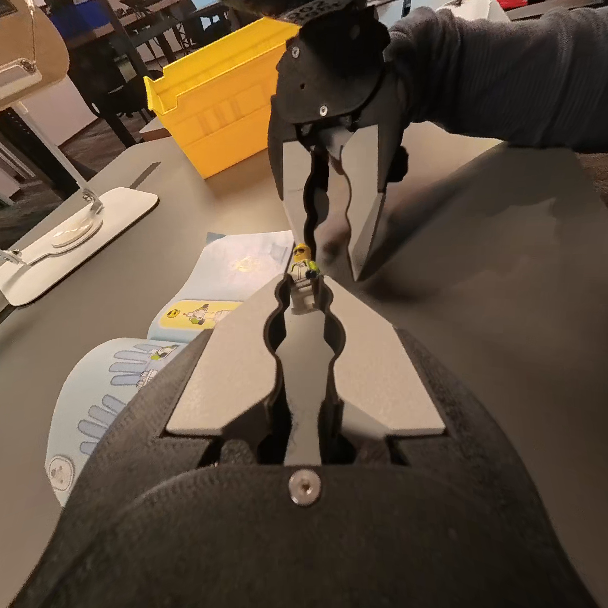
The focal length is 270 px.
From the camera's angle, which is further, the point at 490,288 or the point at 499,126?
the point at 499,126

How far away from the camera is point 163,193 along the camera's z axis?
0.419 m

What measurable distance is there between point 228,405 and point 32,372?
0.296 metres

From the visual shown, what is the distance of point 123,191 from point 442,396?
0.561 meters

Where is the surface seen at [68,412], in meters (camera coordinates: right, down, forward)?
(-0.143, 0.066, 0.166)

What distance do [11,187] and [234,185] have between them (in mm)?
4355

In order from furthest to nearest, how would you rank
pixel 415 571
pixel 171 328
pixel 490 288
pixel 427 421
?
pixel 171 328 > pixel 490 288 > pixel 427 421 > pixel 415 571

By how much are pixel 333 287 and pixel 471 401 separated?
0.220 feet

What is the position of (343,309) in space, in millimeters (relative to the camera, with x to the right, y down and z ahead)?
(16, 2, 106)

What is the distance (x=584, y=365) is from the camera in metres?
0.140

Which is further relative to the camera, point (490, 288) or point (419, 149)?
point (419, 149)

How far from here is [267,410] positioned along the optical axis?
2.70 inches

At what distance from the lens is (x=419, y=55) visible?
199 mm

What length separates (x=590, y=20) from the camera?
19.1cm

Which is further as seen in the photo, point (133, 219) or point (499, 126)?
point (133, 219)

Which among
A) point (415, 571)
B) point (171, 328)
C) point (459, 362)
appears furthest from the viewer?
point (171, 328)

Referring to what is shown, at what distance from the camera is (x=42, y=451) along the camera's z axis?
19.7 centimetres

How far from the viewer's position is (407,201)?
0.840 ft

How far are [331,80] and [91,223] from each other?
398mm

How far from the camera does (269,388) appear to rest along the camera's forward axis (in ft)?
0.242

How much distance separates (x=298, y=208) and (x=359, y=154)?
5.6cm

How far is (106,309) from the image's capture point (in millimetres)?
279

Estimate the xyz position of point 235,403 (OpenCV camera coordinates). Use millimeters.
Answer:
(-18, 26, 70)
